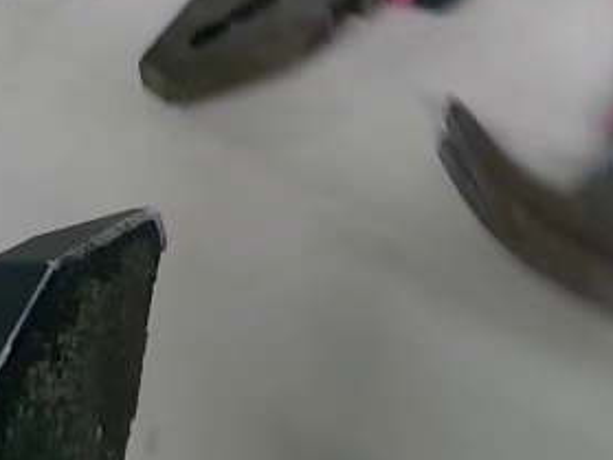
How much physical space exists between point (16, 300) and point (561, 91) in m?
0.159

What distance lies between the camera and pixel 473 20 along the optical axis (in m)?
0.210

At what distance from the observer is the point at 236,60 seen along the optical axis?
0.603 feet

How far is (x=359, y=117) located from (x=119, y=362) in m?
0.118

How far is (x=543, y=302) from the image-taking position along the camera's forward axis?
0.561 feet

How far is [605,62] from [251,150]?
0.089 metres

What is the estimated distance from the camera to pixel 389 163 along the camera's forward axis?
7.42 inches

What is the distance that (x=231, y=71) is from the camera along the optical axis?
0.605 feet

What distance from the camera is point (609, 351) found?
164 millimetres

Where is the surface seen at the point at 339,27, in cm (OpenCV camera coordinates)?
(0.8, -5.0, 20.8)

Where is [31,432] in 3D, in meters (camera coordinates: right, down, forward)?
(-0.021, 0.015, 0.068)

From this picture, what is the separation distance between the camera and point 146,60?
182 mm

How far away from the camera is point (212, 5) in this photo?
0.613ft

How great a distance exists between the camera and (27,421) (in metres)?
0.067

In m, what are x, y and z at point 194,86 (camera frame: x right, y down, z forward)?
(-0.024, -0.030, 0.182)
